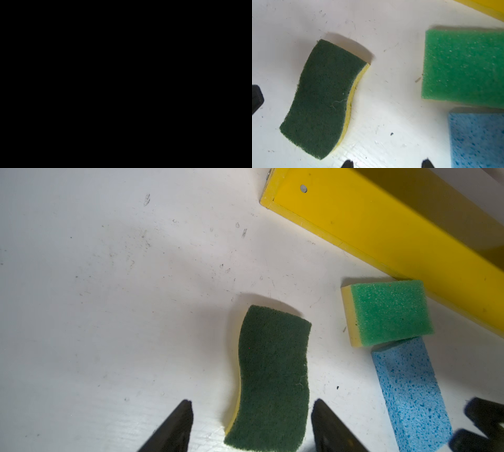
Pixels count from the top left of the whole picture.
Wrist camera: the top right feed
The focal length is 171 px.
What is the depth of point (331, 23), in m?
0.23
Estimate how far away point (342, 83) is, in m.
0.19
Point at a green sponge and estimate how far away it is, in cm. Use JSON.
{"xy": [489, 68], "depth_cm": 15.7}
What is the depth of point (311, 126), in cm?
18.6
